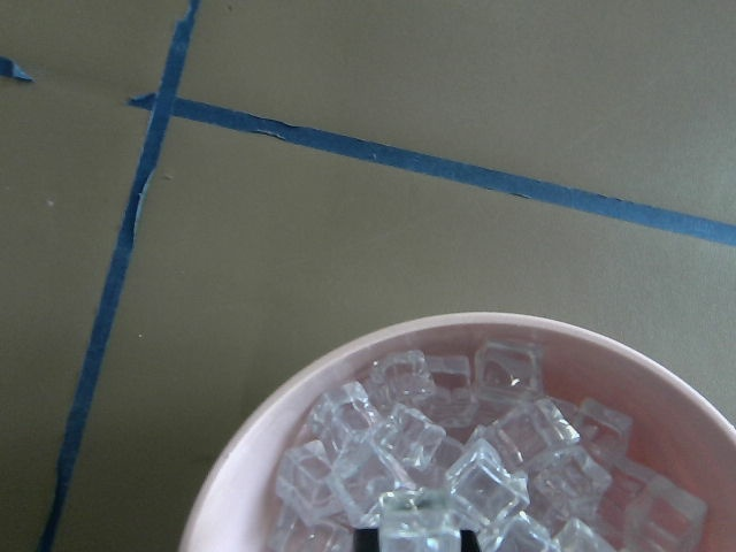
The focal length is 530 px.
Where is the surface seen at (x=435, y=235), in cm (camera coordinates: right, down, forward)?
(3.4, -2.0, 27.3)

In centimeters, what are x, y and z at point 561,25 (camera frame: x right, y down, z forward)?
(10.0, -12.9, 27.6)

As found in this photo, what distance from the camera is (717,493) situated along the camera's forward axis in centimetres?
18.6

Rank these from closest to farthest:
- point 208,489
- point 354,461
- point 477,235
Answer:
1. point 208,489
2. point 354,461
3. point 477,235

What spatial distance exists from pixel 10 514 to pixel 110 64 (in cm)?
24.2

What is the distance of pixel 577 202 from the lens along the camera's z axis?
0.886ft

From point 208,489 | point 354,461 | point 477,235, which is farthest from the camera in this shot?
point 477,235

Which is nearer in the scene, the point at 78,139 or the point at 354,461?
the point at 354,461

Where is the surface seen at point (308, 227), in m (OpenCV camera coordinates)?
(-0.031, -0.024, 0.276)

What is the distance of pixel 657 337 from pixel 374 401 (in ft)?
0.495

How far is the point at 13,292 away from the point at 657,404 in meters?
0.306

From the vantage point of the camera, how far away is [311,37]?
0.281 m

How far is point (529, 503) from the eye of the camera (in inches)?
8.10

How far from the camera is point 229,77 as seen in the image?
0.282m

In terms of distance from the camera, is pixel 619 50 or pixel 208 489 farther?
pixel 619 50

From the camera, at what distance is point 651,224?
268 millimetres

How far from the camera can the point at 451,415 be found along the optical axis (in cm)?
21.6

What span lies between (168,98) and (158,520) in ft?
0.720

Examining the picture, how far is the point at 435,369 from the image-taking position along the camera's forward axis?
0.216 meters

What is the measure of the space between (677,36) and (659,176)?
74 millimetres

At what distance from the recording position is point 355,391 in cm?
21.7

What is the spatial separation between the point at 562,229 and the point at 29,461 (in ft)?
0.983

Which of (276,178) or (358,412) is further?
(276,178)
